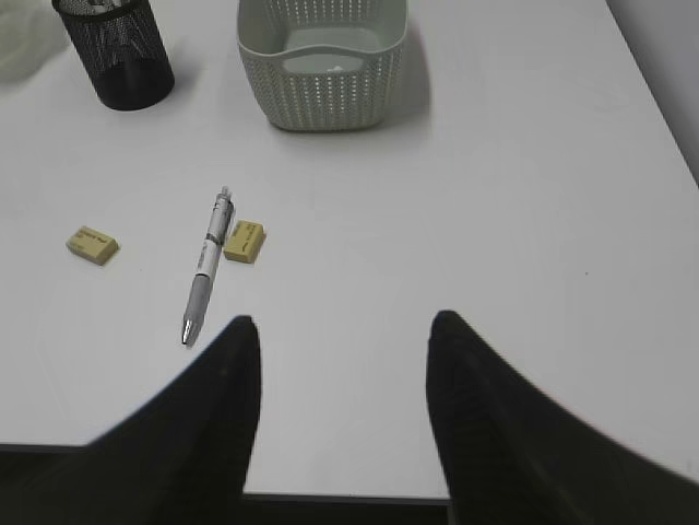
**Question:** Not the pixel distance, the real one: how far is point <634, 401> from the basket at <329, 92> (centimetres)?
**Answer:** About 31.9 centimetres.

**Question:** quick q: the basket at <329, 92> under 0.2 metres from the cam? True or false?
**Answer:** False.

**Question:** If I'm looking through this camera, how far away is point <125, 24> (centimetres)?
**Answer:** About 47.2 centimetres.

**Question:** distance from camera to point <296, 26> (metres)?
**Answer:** About 0.596 metres.

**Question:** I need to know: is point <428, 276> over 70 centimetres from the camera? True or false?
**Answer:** False.

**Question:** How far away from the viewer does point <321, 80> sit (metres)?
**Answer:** About 0.441 metres.

